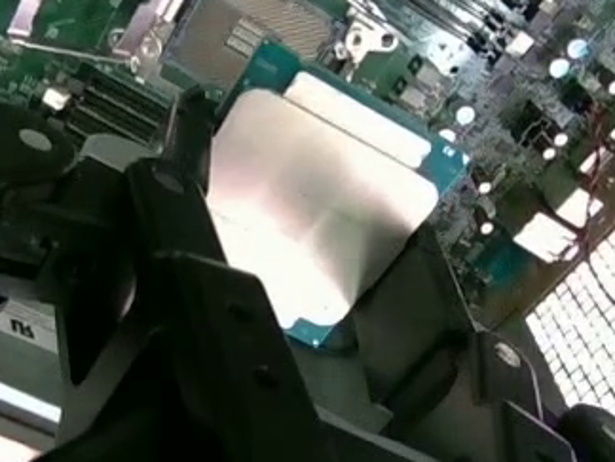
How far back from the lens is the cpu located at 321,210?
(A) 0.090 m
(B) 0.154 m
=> B
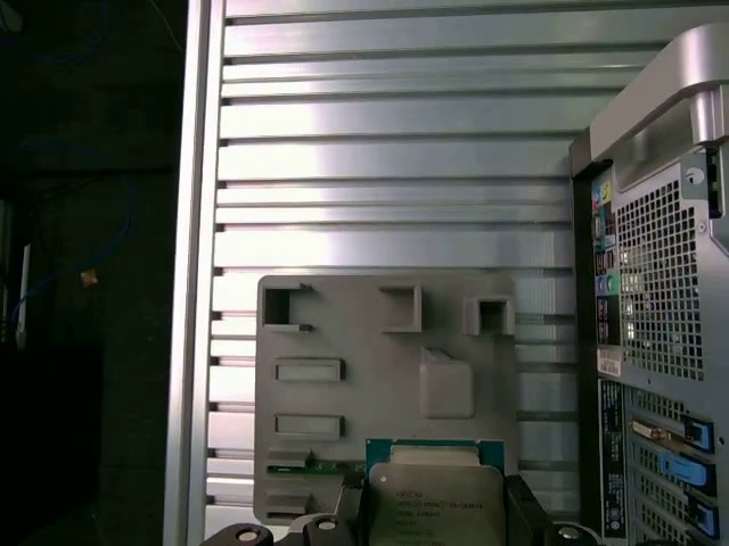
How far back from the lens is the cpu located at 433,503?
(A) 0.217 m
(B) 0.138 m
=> B
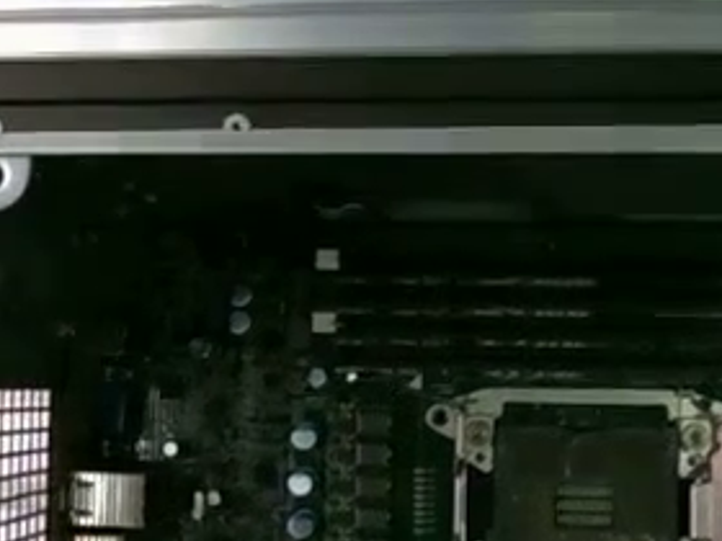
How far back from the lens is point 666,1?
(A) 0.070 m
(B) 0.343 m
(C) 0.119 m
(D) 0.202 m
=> B
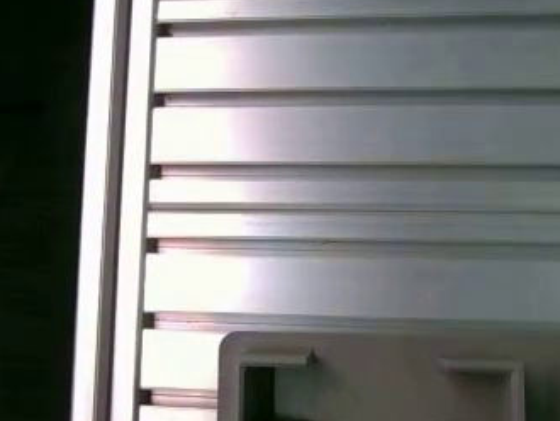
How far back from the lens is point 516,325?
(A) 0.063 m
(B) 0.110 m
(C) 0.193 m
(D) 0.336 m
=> D
